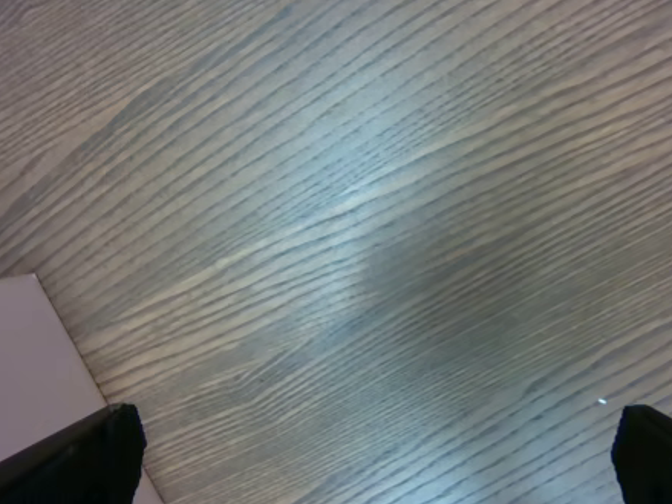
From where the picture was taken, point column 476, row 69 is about 30.2 cm away.
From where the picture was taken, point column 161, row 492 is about 35.5 cm away.
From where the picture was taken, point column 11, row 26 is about 33.8 cm away.
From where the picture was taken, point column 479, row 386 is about 31.9 cm away.
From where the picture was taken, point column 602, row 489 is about 31.5 cm away.
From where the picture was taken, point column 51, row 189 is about 34.5 cm away.
